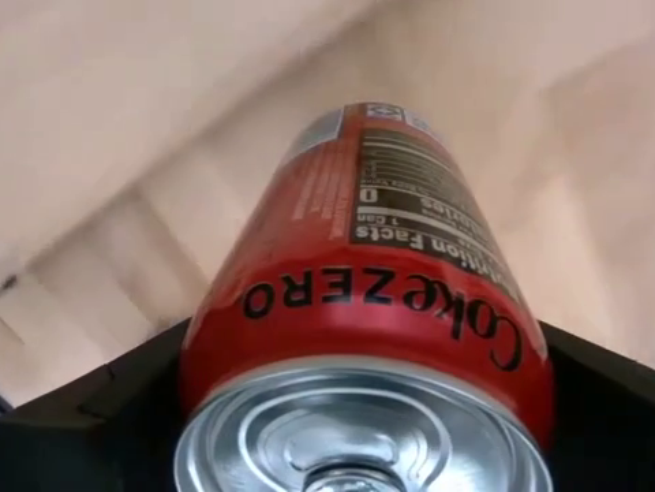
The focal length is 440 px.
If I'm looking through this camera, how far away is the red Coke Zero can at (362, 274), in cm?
6.4 centimetres or so.
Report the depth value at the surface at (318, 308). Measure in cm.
It's 6.2 centimetres away.
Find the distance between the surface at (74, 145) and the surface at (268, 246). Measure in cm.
Somewhere around 13.3 centimetres.
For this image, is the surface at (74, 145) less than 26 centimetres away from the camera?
yep
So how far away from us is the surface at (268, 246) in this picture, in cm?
About 7.6 centimetres.
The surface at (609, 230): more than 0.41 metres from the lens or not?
nope
